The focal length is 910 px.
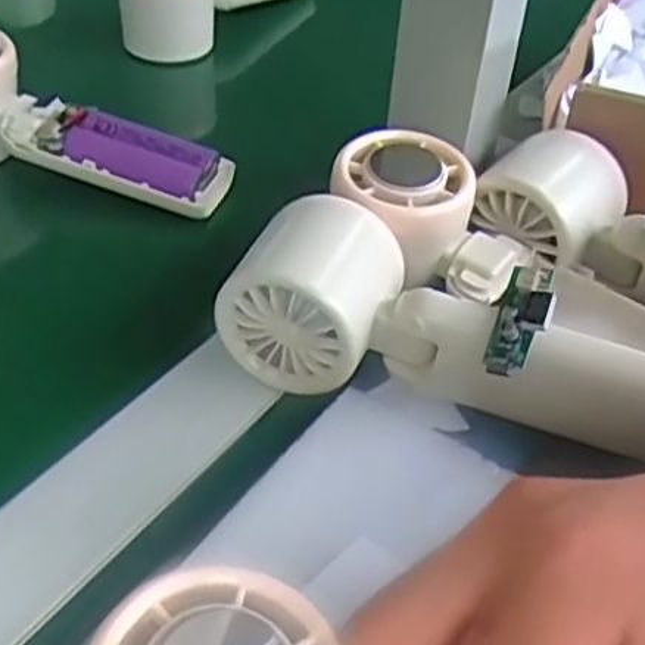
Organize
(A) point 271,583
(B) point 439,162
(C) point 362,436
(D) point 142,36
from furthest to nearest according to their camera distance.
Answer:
(D) point 142,36 → (B) point 439,162 → (C) point 362,436 → (A) point 271,583

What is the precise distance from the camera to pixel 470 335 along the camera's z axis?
308mm

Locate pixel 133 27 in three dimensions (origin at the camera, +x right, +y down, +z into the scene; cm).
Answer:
(-11.2, -17.5, 53.7)

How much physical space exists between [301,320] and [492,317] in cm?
6.5

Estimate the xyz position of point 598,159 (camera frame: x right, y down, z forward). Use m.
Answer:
(0.118, -0.070, 0.387)

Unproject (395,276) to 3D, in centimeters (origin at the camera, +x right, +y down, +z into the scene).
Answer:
(2.7, -1.7, 33.4)

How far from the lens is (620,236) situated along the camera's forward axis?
1.177 ft

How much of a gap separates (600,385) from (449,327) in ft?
0.174

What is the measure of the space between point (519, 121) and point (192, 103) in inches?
8.03

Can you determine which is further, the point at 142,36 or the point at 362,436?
the point at 142,36

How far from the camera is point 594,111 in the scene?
387mm

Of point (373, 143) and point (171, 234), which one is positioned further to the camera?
point (171, 234)

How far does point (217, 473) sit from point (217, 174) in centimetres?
17.9

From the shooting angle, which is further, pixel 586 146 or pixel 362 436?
pixel 586 146

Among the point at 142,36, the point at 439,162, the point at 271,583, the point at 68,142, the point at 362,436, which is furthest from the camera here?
the point at 142,36

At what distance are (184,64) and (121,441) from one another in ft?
1.028

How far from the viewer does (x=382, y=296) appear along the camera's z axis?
325 mm

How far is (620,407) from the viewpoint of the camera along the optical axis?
0.303 meters

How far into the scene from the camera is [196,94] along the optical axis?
569 millimetres

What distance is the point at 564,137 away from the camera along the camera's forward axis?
0.391 m

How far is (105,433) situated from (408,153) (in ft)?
0.530

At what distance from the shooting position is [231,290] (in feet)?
1.035

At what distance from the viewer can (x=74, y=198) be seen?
43.8 centimetres
